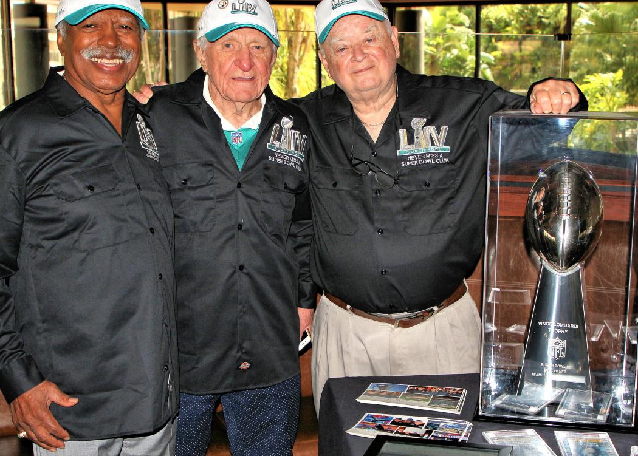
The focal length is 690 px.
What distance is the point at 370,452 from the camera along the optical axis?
1250mm

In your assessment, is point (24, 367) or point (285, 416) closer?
point (24, 367)

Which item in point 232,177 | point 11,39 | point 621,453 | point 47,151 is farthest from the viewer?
point 11,39

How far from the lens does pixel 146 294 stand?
5.41ft

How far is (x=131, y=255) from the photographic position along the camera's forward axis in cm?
163

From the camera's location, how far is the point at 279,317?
2.03 meters

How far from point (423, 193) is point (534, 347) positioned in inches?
25.3

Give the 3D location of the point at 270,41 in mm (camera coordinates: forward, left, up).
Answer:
(2044, 144, 550)

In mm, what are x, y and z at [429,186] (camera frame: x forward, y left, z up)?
(2039, -327, 122)

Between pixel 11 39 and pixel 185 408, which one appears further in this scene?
pixel 11 39

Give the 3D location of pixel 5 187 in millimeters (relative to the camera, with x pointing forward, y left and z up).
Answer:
(1526, 690, 88)

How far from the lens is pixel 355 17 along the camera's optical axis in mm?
2059

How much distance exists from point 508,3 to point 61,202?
10.5m

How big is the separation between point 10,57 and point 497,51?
3970mm

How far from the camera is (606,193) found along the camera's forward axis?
1.51 metres

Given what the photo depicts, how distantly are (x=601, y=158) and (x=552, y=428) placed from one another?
596 mm

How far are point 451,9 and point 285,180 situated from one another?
9884 millimetres

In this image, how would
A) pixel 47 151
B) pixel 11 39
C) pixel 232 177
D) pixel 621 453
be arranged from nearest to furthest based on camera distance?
pixel 621 453 → pixel 47 151 → pixel 232 177 → pixel 11 39

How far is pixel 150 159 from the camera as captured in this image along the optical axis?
1.80 meters

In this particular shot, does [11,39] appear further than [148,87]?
Yes

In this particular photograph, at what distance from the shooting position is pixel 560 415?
1498 millimetres

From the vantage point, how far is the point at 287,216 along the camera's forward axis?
2.04 m

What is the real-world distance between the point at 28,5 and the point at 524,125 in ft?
31.2
